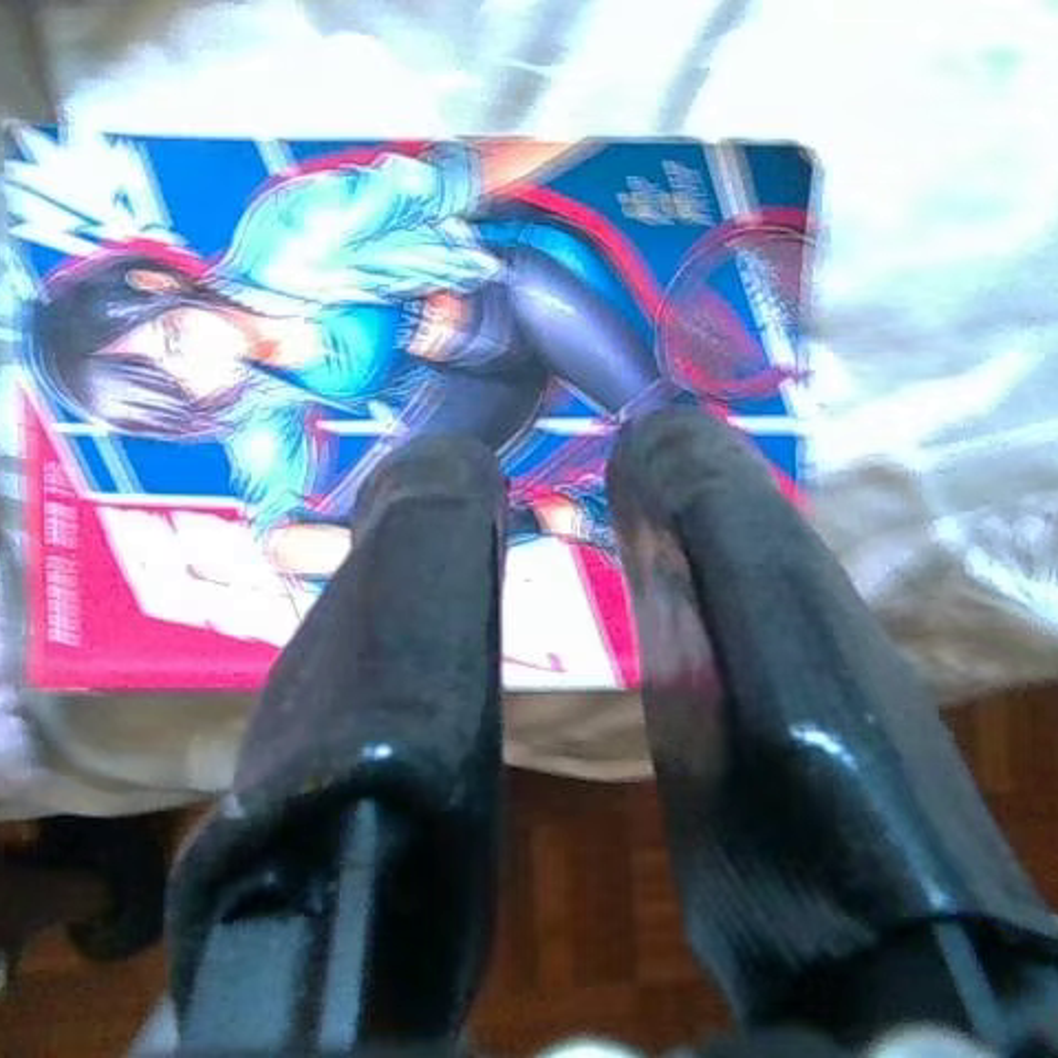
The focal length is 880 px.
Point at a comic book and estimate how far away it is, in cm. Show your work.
Pixel: (258, 314)
Endpoints: (17, 407), (795, 424)
Size in pixels = √((795 - 17)² + (424 - 407)²) = 778 px
Real size ≈ 21.5 cm
Depth = focal length × real size / size in pixels = 880 × 21.5 / 778 = 24.3 cm
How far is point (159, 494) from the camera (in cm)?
23.8
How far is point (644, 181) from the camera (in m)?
0.241
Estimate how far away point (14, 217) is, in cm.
23.4
